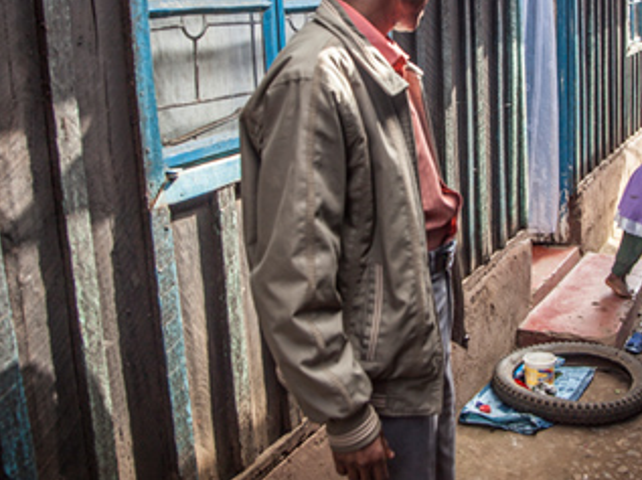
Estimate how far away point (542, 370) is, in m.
4.398
